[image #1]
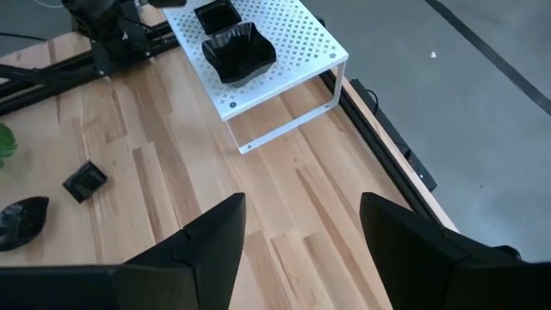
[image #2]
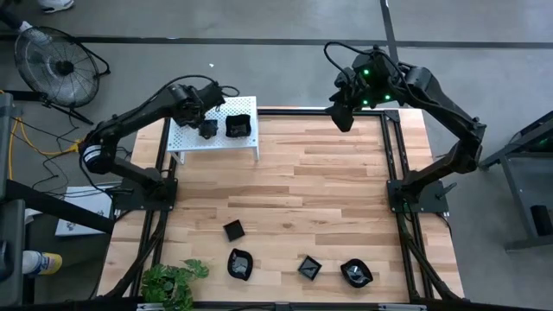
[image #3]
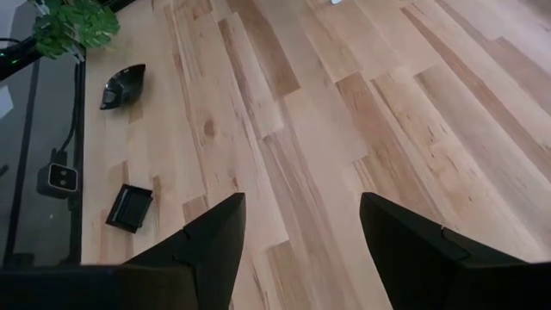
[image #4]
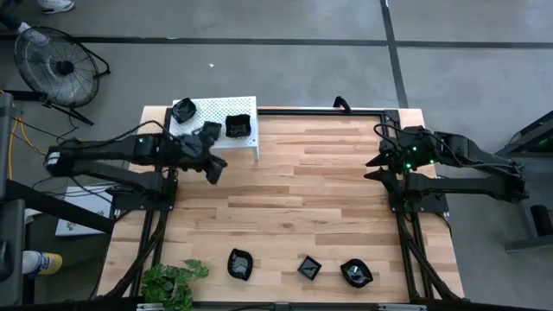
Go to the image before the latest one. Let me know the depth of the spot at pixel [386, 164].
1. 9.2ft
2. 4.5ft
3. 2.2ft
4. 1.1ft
4
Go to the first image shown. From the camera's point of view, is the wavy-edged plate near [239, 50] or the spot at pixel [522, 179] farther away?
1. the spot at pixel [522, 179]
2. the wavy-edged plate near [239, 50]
1
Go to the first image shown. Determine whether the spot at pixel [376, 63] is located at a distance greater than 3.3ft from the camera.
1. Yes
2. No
1
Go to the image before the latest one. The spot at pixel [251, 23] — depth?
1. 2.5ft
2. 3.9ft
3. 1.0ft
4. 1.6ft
4
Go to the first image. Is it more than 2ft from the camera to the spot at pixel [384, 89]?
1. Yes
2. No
1
